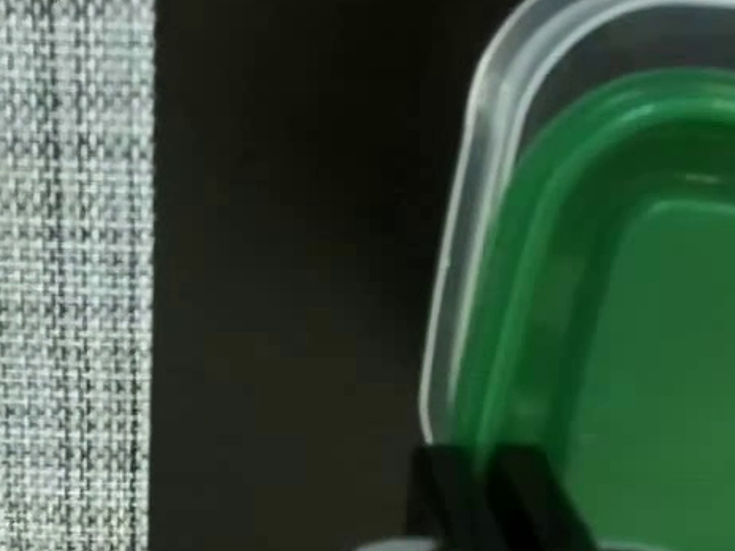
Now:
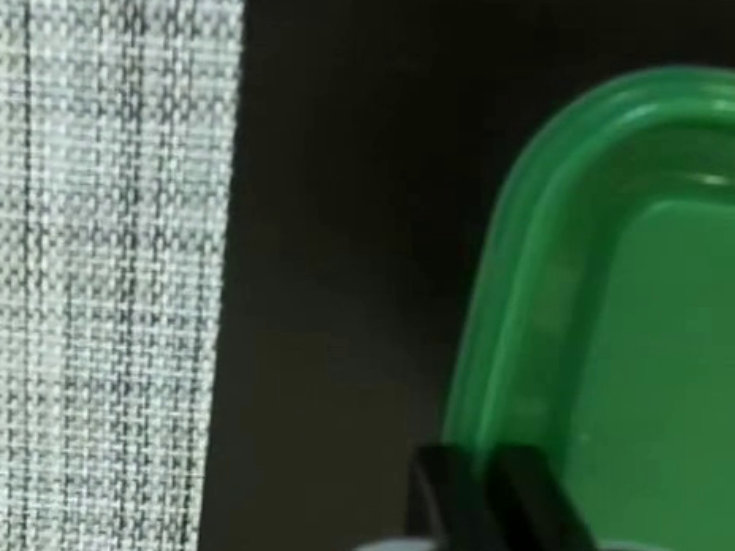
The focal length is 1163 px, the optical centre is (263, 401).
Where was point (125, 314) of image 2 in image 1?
[54, 230]
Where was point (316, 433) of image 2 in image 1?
[263, 347]
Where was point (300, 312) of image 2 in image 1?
[238, 219]
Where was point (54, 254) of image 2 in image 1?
out of view
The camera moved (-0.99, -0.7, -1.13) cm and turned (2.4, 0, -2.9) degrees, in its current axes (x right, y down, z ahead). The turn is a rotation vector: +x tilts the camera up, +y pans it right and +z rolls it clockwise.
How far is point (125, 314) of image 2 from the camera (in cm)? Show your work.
In image 1: (54, 230)
Lens distortion: small
Corrected for the turn = (54, 230) rotated by (-2.4, 0, 2.9) degrees = (63, 269)
Disparity in x = 63 - 125 = -62 px
Pixels from centre = 63 - 263 = -200 px
Depth = (focal length * move right - pixels from centre * move ahead) / disparity = (1163 * (-0.99) - (-200) * (-1.13)) / (-62) = (-1151.37 - 226) / (-62) = -1377.37 / (-62) = 22.2 cm
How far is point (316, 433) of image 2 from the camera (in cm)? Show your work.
In image 1: (263, 347)
Lens distortion: small
Corrected for the turn = (263, 347) rotated by (-2.4, 0, 2.9) degrees = (264, 396)
Disparity in x = 264 - 316 = -52 px
Pixels from centre = 264 - 263 = 1 px
Depth = (focal length * move right - pixels from centre * move ahead) / disparity = (1163 * (-0.99) - 1 * (-1.13)) / (-52) = (-1151.37 - (-1.13)) / (-52) = -1150.24 / (-52) = 22.1 cm
